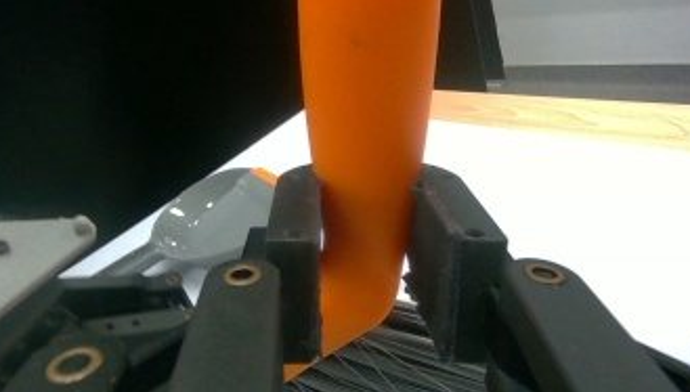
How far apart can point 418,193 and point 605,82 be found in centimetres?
176.7

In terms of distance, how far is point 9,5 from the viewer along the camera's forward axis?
2.424 ft

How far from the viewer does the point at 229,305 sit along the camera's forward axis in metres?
0.06

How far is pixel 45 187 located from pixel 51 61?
0.24 m

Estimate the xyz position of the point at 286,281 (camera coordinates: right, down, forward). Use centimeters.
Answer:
(-1.0, 1.4, 7.6)

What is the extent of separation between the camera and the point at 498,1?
164.9cm

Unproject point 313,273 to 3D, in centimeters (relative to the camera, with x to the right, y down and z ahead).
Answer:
(-0.5, 1.3, 7.6)

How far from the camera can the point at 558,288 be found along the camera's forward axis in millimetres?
69

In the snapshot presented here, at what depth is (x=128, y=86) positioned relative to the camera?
88.9cm

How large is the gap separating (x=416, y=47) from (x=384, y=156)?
0.02m

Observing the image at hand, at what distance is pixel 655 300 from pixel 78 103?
3.027 ft

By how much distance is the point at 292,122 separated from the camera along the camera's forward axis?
64.0 cm

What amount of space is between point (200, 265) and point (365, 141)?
14.62 inches

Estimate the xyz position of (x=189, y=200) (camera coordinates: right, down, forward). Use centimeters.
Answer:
(-17.8, 0.5, 51.5)

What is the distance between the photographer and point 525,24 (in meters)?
1.65

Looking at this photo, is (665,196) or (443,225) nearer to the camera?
(443,225)

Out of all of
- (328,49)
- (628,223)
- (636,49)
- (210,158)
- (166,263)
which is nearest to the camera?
(328,49)

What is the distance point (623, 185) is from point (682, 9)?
4.493 ft

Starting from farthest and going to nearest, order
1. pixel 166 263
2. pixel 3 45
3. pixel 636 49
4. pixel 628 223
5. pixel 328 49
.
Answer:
1. pixel 636 49
2. pixel 3 45
3. pixel 166 263
4. pixel 628 223
5. pixel 328 49

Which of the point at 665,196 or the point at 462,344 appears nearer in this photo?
the point at 462,344

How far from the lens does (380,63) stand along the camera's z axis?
80 mm

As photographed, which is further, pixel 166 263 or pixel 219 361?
pixel 166 263

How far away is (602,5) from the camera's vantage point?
1447 millimetres
